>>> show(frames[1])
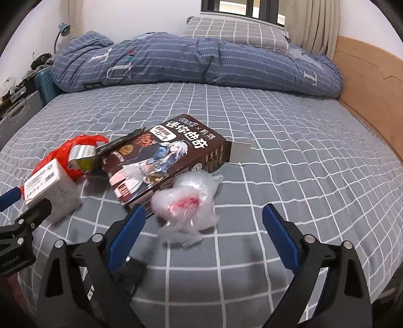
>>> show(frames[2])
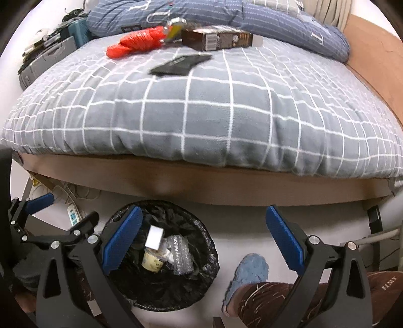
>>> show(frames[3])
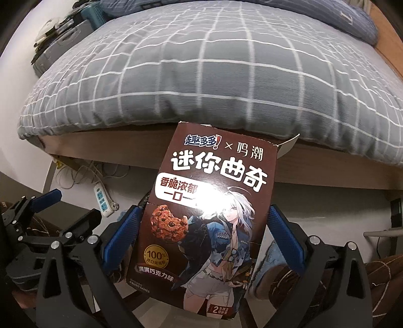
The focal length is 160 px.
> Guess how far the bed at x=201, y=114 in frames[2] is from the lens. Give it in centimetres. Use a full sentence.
In camera coordinates, the bed at x=201, y=114 in frames[2] has a depth of 15.7 cm.
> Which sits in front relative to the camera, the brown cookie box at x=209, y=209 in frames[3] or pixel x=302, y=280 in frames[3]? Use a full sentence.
Looking at the brown cookie box at x=209, y=209 in frames[3] and pixel x=302, y=280 in frames[3], the camera sits closer to pixel x=302, y=280 in frames[3].
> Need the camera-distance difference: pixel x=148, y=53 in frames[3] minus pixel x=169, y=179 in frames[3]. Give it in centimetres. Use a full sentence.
Pixel x=148, y=53 in frames[3] is farther from the camera than pixel x=169, y=179 in frames[3] by 2.0 cm.
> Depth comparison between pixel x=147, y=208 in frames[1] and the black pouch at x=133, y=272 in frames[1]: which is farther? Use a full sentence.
Seen from the camera, of pixel x=147, y=208 in frames[1] and the black pouch at x=133, y=272 in frames[1] the further one is pixel x=147, y=208 in frames[1].
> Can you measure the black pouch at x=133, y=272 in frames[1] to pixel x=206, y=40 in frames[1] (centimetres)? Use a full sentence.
Pixel x=206, y=40 in frames[1] lies at a distance from the black pouch at x=133, y=272 in frames[1] of about 78.3 cm.
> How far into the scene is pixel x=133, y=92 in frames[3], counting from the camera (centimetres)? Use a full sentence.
Pixel x=133, y=92 in frames[3] lies at roughly 14.2 cm from the camera.
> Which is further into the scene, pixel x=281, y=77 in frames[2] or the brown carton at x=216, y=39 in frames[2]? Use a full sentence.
Of pixel x=281, y=77 in frames[2] and the brown carton at x=216, y=39 in frames[2], the camera is farther from the brown carton at x=216, y=39 in frames[2].
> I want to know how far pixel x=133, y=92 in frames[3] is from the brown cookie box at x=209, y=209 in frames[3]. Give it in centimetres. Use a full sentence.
From pixel x=133, y=92 in frames[3] to the brown cookie box at x=209, y=209 in frames[3] it is 14.0 cm.
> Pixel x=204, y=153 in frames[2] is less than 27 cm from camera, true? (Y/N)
Y.
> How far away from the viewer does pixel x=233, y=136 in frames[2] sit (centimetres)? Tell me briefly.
Pixel x=233, y=136 in frames[2] is at a depth of 16.0 cm.
